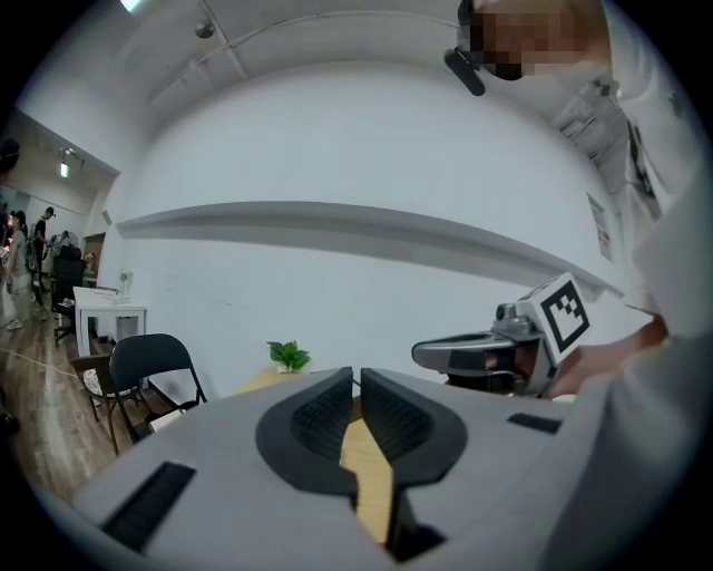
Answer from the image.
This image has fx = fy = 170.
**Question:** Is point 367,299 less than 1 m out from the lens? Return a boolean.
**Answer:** true

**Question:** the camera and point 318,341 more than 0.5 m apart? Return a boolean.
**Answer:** true

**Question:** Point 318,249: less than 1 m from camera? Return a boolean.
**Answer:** true

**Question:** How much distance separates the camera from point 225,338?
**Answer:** The camera is 0.79 m from point 225,338.

